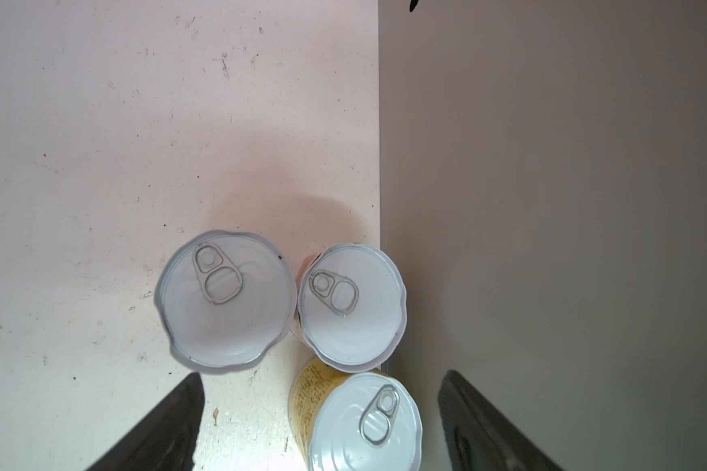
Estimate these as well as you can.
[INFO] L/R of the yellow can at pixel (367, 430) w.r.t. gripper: right
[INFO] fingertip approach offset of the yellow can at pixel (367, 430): 3 centimeters
